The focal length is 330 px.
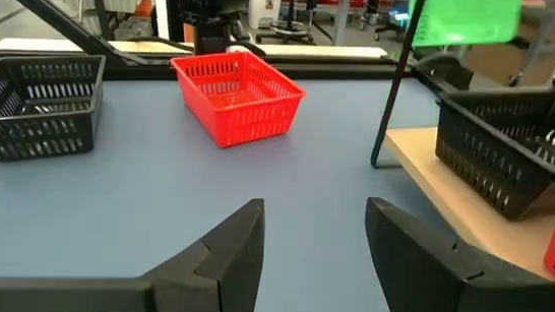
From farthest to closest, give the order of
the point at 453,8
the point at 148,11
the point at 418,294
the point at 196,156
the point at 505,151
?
1. the point at 148,11
2. the point at 196,156
3. the point at 453,8
4. the point at 505,151
5. the point at 418,294

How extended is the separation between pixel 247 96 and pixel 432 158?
0.869 ft

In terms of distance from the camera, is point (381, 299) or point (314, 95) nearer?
point (381, 299)

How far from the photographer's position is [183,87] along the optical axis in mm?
415

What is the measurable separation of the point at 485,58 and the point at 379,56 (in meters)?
2.925

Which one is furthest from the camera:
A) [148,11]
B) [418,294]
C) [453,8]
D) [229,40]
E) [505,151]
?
[148,11]

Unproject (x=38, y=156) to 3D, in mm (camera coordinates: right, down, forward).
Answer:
(-235, 0, 323)

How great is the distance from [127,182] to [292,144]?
18.1 cm

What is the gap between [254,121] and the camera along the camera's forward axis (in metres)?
0.361

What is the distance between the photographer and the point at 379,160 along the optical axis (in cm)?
37.7

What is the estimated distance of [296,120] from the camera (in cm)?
43.6

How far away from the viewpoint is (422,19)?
0.922 ft

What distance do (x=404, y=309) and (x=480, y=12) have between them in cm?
29.6

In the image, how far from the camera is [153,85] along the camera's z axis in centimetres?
48.3

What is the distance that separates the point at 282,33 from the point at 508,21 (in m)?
2.967

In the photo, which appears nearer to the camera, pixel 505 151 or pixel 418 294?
pixel 418 294

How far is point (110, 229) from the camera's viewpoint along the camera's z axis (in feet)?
0.859

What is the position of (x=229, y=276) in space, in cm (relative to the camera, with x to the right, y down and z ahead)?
(-0.9, 2.3, 6.3)

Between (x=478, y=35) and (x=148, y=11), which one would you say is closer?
(x=478, y=35)

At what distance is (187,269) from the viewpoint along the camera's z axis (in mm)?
61

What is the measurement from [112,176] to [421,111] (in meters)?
0.427

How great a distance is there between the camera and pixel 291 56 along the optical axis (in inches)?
23.04

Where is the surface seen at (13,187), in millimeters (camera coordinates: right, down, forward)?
(-232, 28, 290)
